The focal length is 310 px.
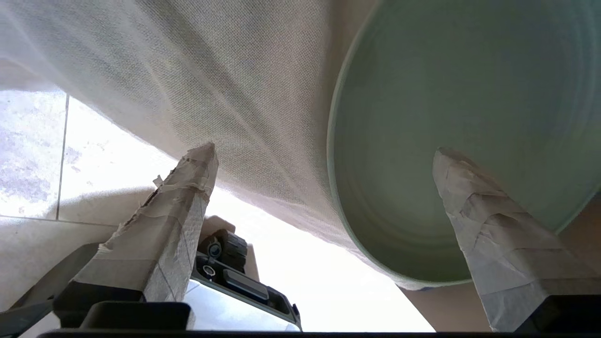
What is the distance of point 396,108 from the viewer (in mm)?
151

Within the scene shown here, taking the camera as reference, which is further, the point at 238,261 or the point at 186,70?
the point at 238,261

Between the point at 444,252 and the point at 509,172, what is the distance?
0.07m

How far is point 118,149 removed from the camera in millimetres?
558

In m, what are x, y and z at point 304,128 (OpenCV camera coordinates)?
(0.001, -0.020, 0.132)

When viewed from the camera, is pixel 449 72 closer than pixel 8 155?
Yes

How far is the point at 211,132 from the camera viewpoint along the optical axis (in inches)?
5.37

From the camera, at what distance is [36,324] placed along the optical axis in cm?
39.9

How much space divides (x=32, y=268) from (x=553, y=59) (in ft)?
2.69

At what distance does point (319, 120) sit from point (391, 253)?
0.09 metres

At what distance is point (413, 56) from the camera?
143 mm

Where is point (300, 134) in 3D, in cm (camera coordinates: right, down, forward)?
(-0.1, -1.7, 13.3)

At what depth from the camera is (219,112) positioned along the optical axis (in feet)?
0.43

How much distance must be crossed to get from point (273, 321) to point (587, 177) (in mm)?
451

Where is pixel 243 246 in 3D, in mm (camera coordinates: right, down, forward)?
(-118, 148, 622)

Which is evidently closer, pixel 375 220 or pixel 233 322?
pixel 375 220

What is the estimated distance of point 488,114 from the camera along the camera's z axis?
0.17 meters

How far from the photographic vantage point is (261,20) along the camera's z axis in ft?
0.36

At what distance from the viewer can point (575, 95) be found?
6.85 inches

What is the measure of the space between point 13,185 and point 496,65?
0.71 metres

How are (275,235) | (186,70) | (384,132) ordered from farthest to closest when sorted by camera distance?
(275,235)
(384,132)
(186,70)

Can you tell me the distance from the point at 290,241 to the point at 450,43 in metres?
0.65

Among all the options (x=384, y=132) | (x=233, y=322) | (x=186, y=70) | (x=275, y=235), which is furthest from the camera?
(x=275, y=235)
